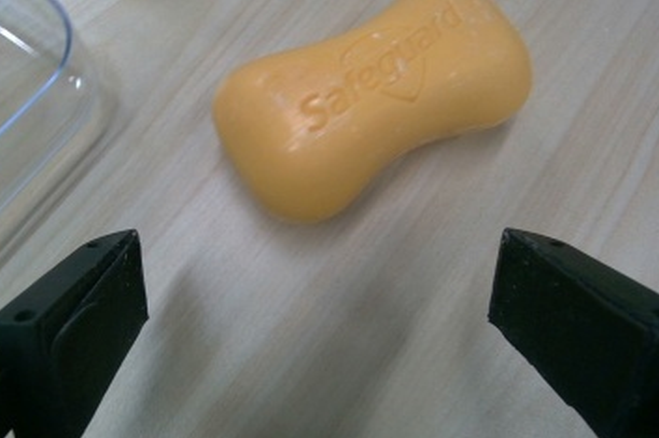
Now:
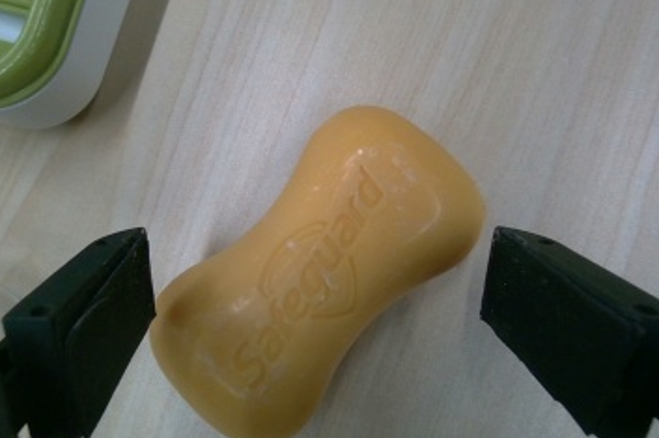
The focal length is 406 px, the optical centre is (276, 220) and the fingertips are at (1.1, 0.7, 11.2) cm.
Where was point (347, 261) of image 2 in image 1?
[420, 60]
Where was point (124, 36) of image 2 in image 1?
out of view
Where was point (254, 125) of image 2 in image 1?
out of view
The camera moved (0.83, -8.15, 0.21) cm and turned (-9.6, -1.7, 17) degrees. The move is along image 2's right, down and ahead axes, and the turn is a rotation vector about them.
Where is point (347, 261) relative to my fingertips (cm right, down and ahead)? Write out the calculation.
In image 1: (420, 60)
Lens distortion: small
Without the rotation = (420, 60) rotated by (9.6, 1.7, -17) degrees = (378, -69)
Shift in y = -69 - 261 = -330 px
Pixels from centre = -69 - 220 = -289 px
Depth = (focal length * move down - pixels from centre * move ahead) / shift = (406 * (-8.15) - (-289) * 0.21) / (-330) = (-3308.9 - (-60.69)) / (-330) = -3248.21 / (-330) = 9.8 cm
Right of the camera = (x - centre x) * depth / focal length = (347 - 276) * 9.8 / 406 = 1.7 cm
Down from the camera = (y - centre y) * depth / focal length = (261 - 220) * 9.8 / 406 = 1.0 cm
From the fingertips = (right, down, depth) - fingertips = (1.7, 1.0, 9.8) - (1.1, 0.7, 11.2) = (0.6, 0.3, -1.4) cm
Between the fingers? yes
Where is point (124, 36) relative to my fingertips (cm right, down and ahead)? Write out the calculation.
In image 1: out of view, so can't triangulate
Estimated depth ≈ 13.7 cm
Right of the camera = (x - centre x) * depth / focal length = (124 - 276) * 13.7 / 406 = -5.1 cm
Down from the camera = (y - centre y) * depth / focal length = (36 - 220) * 13.7 / 406 = -6.2 cm
From the fingertips = (right, down, depth) - fingertips = (-5.1, -6.2, 13.7) - (1.1, 0.7, 11.2) = (-6.2, -6.9, 2.5) cm
Between the fingers? no
